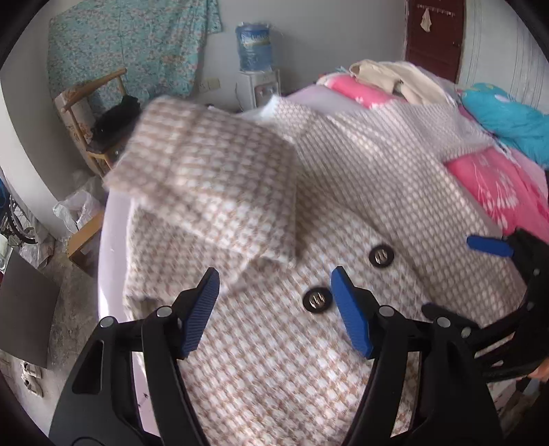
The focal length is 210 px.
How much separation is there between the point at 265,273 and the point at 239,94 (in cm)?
166.0

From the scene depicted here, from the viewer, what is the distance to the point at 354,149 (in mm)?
311

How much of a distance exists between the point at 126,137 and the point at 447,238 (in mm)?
1066

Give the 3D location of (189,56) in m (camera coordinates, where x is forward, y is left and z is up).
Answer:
(1.052, 0.604, 1.136)

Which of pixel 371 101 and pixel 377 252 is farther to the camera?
pixel 371 101

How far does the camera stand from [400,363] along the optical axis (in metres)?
0.04

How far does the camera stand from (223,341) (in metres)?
0.16

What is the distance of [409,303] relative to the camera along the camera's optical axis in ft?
0.51

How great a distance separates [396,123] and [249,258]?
34.6cm

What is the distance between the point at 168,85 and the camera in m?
1.13

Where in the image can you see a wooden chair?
(95,85)

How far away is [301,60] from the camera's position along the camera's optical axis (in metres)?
1.43

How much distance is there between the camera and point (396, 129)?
31.2 centimetres

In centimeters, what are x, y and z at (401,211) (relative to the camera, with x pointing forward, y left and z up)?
(22.8, -15.4, 1.0)

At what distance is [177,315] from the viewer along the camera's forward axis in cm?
7.1

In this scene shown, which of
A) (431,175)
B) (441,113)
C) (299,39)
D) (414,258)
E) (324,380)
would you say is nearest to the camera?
(324,380)

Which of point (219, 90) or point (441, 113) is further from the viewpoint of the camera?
point (219, 90)

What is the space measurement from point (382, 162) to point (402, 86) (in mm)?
352

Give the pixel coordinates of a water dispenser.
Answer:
(255, 61)
